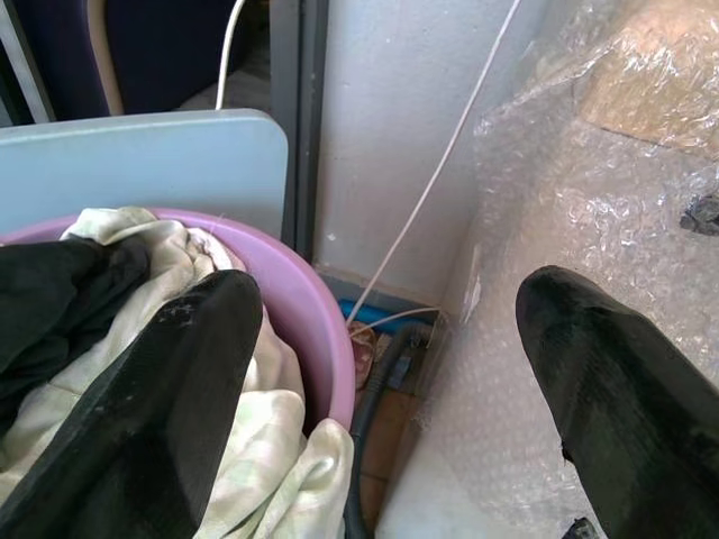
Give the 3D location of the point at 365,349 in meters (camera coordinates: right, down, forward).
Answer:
(0.005, 0.182, 1.018)

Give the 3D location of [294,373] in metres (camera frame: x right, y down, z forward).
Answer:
(-0.057, 0.087, 0.378)

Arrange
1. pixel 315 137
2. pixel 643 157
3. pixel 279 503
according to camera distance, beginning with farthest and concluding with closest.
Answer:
pixel 315 137
pixel 279 503
pixel 643 157

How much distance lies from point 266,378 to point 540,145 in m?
0.239

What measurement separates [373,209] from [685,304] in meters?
0.768

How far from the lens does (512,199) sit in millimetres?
271

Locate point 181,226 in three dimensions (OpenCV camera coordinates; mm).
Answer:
(-163, -37, 408)

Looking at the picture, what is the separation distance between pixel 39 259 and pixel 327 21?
0.647 meters

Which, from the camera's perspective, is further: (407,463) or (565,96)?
(407,463)

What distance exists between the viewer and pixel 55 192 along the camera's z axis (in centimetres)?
40.4

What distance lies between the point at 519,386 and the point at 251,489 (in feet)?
0.574

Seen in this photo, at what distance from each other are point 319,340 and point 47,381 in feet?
0.630

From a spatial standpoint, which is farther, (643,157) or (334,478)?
(334,478)

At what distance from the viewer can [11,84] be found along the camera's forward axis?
105.9 cm

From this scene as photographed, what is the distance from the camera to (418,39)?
0.759 metres

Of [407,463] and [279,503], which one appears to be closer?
[279,503]

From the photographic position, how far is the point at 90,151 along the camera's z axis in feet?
1.317

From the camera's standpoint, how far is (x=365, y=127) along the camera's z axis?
2.861 feet

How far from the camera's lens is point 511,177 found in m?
0.263

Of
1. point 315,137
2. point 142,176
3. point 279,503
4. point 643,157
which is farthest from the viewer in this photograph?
point 315,137

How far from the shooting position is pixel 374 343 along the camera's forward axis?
3.397 feet

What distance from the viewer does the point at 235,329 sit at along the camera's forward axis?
0.090 metres

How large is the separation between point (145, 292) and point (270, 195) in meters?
0.202
